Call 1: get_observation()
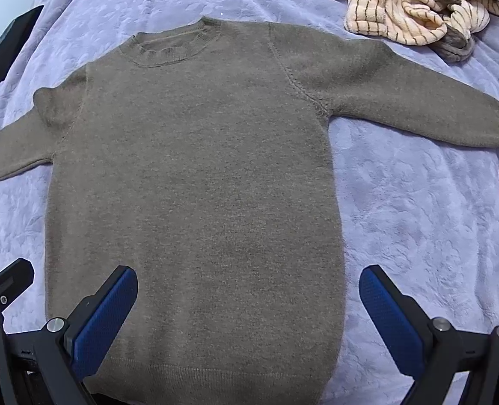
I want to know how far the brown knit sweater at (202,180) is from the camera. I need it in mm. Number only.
289
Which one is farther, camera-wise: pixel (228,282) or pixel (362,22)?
pixel (362,22)
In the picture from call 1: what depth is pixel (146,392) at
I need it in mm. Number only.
229
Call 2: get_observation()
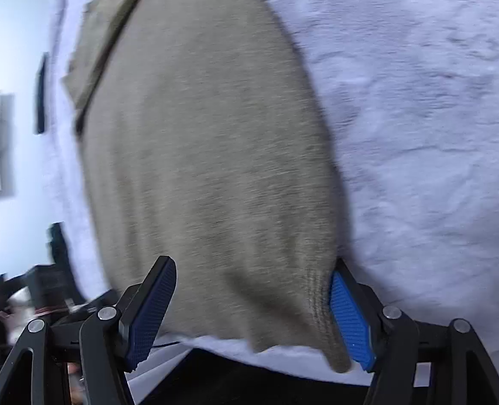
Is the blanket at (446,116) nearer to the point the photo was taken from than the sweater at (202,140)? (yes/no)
yes
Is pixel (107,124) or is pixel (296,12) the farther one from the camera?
pixel (107,124)
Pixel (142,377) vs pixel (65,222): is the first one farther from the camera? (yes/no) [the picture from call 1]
no
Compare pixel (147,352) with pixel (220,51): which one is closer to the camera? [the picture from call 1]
pixel (147,352)
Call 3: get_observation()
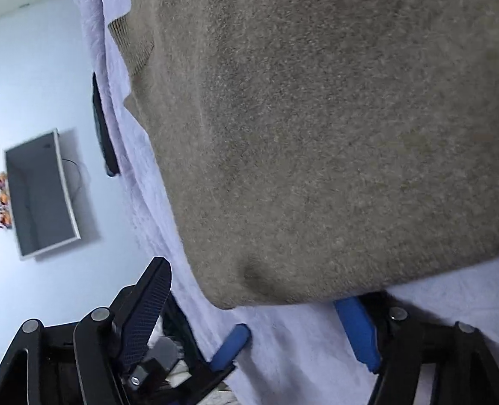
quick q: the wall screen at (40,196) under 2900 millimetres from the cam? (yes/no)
yes
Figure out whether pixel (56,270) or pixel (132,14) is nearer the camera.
pixel (132,14)
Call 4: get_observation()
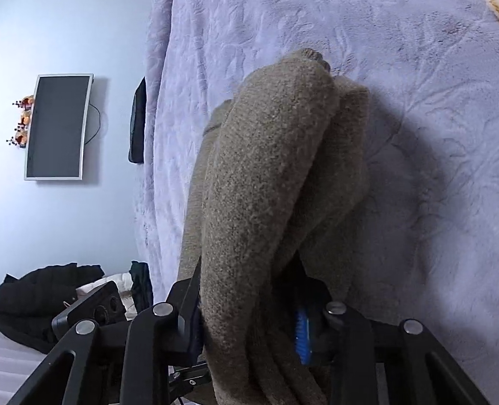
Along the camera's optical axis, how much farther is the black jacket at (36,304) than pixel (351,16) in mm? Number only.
862
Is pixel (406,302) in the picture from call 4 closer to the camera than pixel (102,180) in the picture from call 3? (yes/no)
yes
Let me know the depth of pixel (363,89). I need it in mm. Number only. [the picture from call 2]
82
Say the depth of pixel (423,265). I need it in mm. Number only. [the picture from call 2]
81
